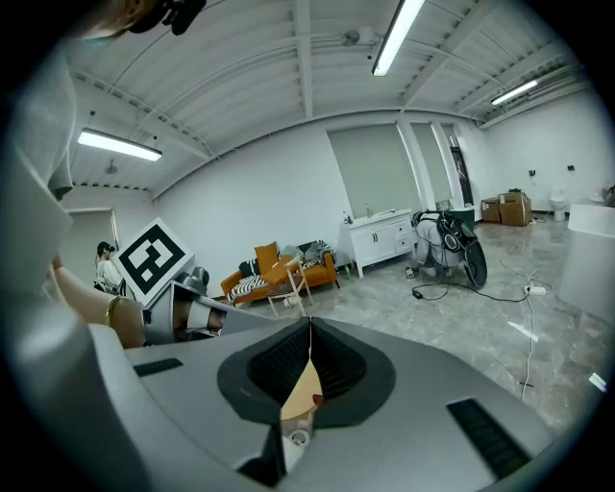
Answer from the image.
### i need the depth for the surface at (x=305, y=220)
Use feet. Roughly is fine. Digits only.
8

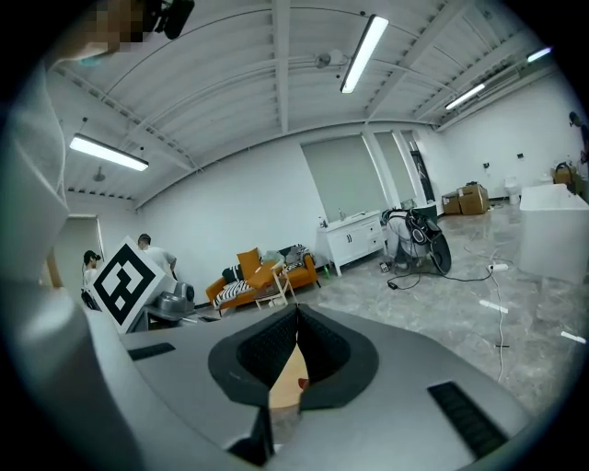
### i need the depth for the surface at (x=315, y=183)
Use feet. Roughly is fine. Digits only.
8

